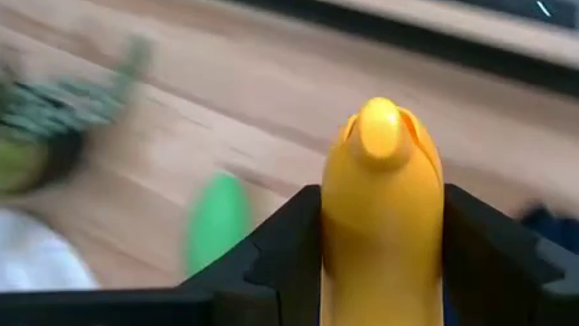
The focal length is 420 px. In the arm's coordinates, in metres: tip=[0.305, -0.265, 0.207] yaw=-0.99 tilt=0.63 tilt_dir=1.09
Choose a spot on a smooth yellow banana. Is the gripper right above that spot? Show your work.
Smooth yellow banana: pixel (379, 223)
Going straight down, the gripper lands at: (385, 203)
Offset right in the image: about 0.004 m
Offset up in the image: about -0.004 m
Image right, in the arm's axes = (cos(yaw), sin(yaw)) = (cos(-0.99), sin(-0.99)) = (0.549, -0.836)
Image up, in the arm's axes = (-sin(yaw), cos(yaw)) = (0.836, 0.549)
Move = offset right * image right + offset up * image up = 0.004 * (0.549, -0.836) + (-0.004) * (0.836, 0.549) = (-0.001, -0.006) m
Goal = tip + move = (0.305, -0.265) + (-0.001, -0.006) = (0.304, -0.271) m
Distance to move = sqrt((-0.001)^2 + (-0.006)^2) = 0.006 m
Lined up (within 0.02 m)? 0.006 < 0.02, so yes
